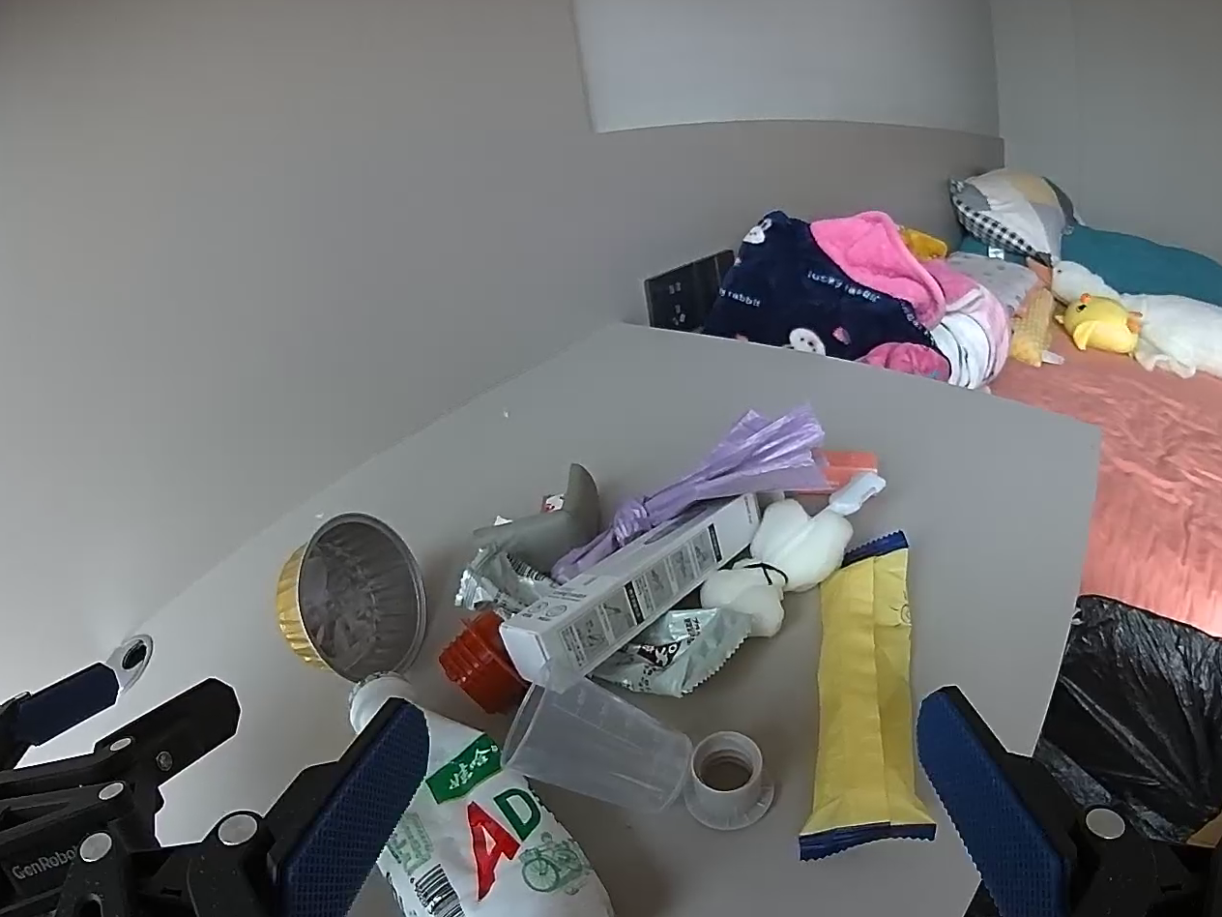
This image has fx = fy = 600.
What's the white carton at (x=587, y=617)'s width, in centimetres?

3.3 centimetres

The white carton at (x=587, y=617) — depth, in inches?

8.5 inches

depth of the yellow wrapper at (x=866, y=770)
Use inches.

7.0 inches

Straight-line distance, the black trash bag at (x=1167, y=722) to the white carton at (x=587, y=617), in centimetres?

44.3 centimetres

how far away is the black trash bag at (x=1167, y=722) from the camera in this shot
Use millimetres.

322 millimetres

